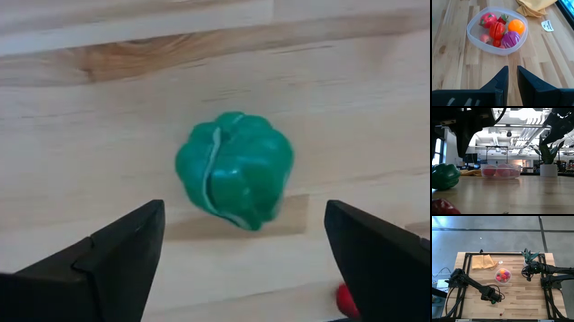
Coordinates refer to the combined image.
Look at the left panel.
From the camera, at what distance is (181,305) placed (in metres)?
0.21

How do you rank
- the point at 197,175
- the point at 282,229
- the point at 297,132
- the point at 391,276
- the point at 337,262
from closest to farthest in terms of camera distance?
1. the point at 391,276
2. the point at 337,262
3. the point at 197,175
4. the point at 297,132
5. the point at 282,229

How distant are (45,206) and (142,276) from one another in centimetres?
10.0

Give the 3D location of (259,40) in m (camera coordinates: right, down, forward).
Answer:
(0.019, -0.052, 0.125)

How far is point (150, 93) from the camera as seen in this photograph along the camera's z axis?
0.13 meters

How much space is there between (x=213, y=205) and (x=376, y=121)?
0.10m

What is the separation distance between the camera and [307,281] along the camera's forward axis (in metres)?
0.21

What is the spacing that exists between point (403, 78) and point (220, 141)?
9.6 centimetres

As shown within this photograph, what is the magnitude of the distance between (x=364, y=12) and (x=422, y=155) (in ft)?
0.30

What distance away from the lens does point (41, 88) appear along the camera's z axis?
127 mm

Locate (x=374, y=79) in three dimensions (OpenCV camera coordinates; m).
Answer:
(0.077, -0.039, 0.139)

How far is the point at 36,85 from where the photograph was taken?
0.13m

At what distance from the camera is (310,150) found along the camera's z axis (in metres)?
0.15

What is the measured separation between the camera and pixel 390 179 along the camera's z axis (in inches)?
6.71

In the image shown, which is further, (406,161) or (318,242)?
(318,242)

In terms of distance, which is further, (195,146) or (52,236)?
(52,236)

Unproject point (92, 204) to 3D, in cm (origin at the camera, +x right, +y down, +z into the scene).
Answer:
(-6.5, 2.3, 15.9)

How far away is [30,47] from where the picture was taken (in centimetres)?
11.9

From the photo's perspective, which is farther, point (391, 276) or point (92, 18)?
point (92, 18)

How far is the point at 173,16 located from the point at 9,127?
0.09 meters

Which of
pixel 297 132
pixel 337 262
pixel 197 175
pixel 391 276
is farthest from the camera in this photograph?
pixel 297 132

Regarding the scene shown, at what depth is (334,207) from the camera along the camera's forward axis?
0.10m
